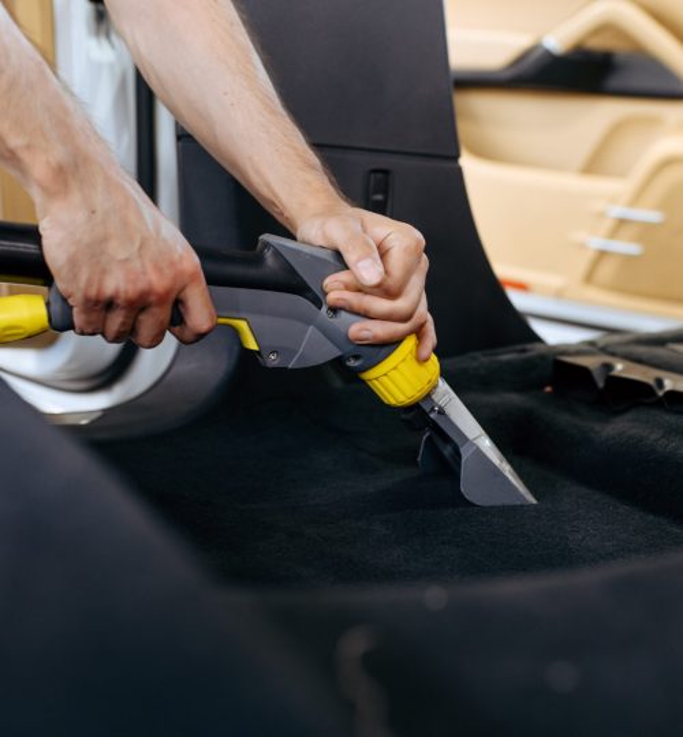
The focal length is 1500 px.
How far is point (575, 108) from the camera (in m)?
2.499
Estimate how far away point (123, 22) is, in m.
1.258
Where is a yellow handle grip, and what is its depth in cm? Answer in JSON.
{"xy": [403, 376], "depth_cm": 113.4}
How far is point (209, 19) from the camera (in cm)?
123.2
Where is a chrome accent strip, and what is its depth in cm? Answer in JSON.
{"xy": [614, 246], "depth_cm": 244.0}
